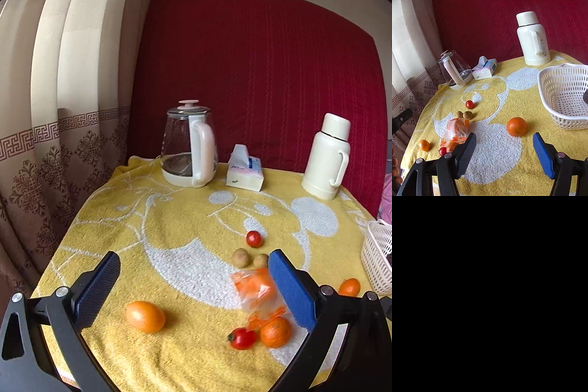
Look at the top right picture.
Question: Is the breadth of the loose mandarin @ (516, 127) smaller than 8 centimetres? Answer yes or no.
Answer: yes

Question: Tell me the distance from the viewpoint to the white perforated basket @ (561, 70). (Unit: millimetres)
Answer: Depth: 222 millimetres.

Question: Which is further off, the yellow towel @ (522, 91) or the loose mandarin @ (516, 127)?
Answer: The yellow towel is further away.

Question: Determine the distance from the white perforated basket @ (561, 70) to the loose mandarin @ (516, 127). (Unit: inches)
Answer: The distance is about 7.0 inches.

